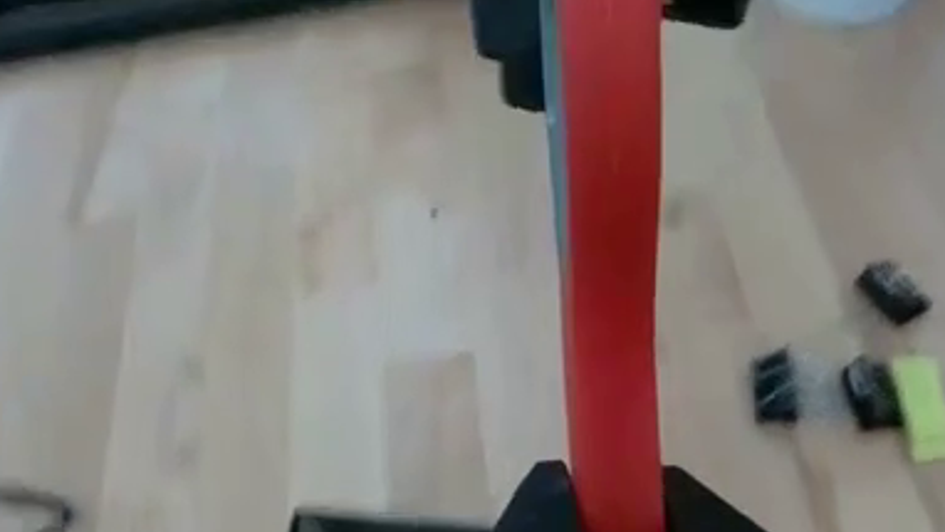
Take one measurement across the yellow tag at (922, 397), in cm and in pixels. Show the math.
Actual span ≈ 4.7 cm
Edge pixels: (913, 357), (937, 458)
Span in pixels = sqrt((937 - 913)^2 + (458 - 357)^2) = 104 px
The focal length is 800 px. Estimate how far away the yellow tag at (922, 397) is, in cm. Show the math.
Distance = focal length * actual span / span in pixels = 800 * 4.7 / 104 = 36.2 cm
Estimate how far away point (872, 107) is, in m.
0.447
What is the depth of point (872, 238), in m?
0.406
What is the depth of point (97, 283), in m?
0.434
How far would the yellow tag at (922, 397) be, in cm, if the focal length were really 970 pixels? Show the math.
Distance = focal length * actual span / span in pixels = 970 * 4.7 / 104 = 43.8 cm
